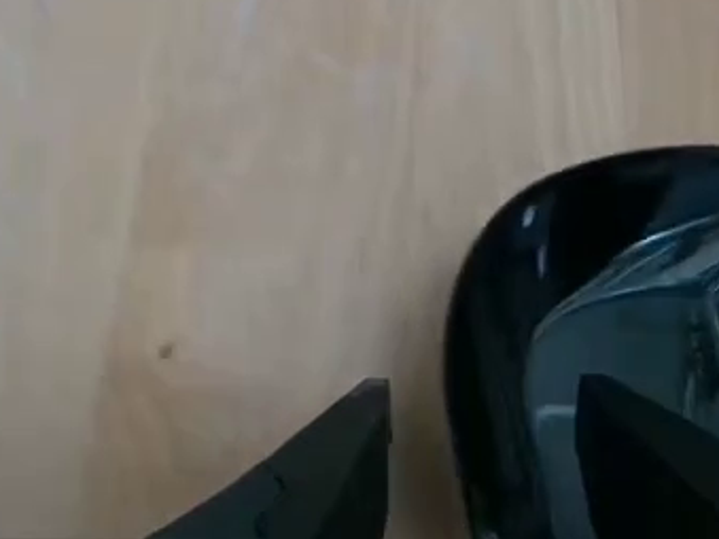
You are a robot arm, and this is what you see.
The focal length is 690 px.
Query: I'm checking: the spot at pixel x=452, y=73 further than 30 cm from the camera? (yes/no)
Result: No.
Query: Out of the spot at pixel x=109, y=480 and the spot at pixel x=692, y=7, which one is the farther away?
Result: The spot at pixel x=692, y=7.
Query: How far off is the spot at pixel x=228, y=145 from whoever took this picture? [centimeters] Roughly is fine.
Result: 13 cm.
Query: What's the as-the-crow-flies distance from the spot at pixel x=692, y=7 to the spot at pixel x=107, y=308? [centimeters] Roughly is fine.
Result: 15 cm.
